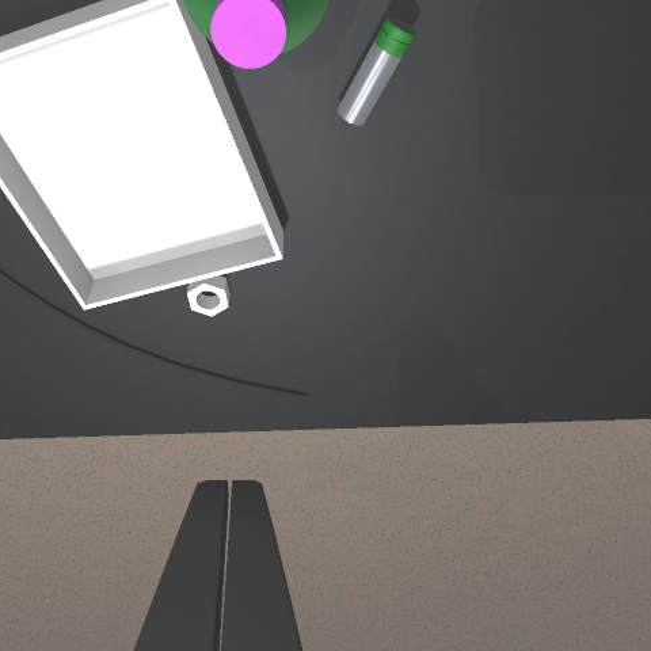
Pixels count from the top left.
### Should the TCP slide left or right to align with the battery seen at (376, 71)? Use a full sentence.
With respect to the fingers, the battery seen at (376, 71) is located on the right.

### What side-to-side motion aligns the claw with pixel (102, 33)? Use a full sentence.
Measured sideways from the fingers, the position of pixel (102, 33) is 4.3 in left.

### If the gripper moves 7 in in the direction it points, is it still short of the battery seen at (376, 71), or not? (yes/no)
yes

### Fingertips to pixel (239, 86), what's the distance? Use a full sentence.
The distance separating pixel (239, 86) from the fingertips is 16.8 in.

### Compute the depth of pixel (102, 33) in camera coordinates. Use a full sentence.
The picture puts pixel (102, 33) at a depth of 19.1 in.

